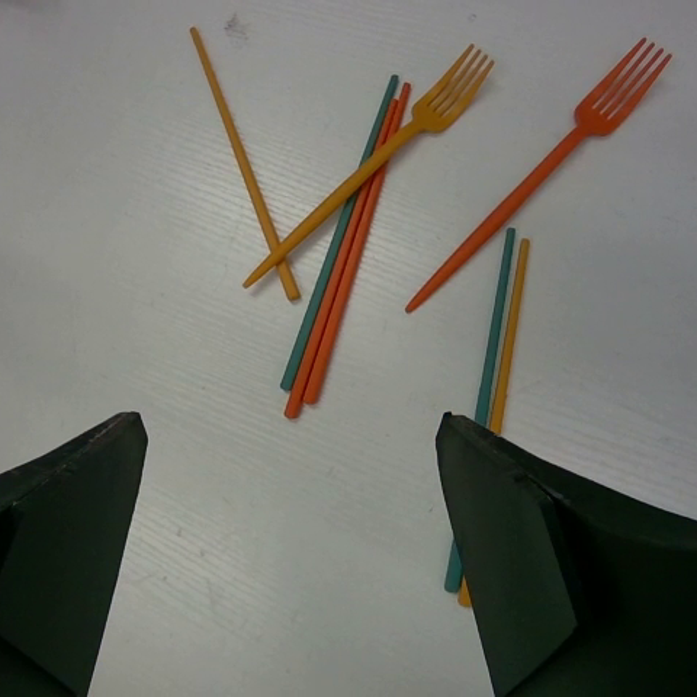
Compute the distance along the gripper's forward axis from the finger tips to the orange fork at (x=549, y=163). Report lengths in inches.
About 7.1 inches.
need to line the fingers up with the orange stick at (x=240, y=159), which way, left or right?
Left.
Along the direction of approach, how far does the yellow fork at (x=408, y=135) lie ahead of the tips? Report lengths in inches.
About 8.1 inches.
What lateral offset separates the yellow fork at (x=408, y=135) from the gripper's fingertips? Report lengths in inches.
Right by 2.5 inches.
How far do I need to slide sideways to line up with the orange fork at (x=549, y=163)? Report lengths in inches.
Right by 5.2 inches.
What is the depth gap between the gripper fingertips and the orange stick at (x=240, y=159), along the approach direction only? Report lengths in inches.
About 8.7 inches.
